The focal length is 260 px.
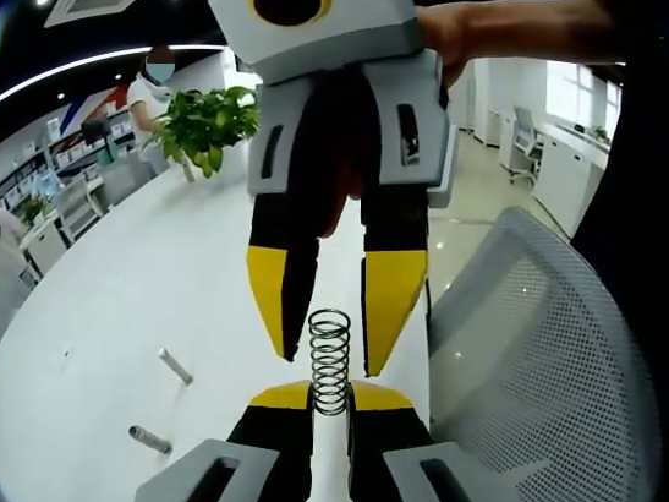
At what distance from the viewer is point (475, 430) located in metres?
0.18

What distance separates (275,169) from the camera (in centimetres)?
10.2

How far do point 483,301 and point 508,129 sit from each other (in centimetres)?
331.5

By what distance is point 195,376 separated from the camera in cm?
24.6

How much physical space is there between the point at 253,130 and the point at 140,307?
1.869 feet

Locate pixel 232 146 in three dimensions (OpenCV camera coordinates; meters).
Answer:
(-0.296, -0.309, 0.674)

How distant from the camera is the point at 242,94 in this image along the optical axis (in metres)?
0.58

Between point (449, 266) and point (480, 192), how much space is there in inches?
51.00

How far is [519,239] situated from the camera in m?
0.19

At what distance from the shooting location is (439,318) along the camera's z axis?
281mm

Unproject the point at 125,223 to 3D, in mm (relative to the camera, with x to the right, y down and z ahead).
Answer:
(-701, -103, 659)

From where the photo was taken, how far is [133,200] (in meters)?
0.85

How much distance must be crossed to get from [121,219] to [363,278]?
3.259ft

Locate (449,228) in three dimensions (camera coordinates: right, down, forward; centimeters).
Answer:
(88.3, -18.1, 185.2)

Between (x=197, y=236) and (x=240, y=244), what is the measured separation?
0.419 ft

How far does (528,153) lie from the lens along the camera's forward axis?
202.9 centimetres

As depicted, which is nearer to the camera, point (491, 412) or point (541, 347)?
point (541, 347)

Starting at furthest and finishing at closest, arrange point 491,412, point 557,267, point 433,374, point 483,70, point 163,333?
point 483,70 → point 163,333 → point 433,374 → point 491,412 → point 557,267

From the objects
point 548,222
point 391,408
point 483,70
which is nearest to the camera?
point 391,408

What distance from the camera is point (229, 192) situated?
67.9 centimetres

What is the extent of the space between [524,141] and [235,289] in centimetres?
313.4

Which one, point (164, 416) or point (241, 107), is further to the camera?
point (241, 107)

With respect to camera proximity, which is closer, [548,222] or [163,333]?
[163,333]
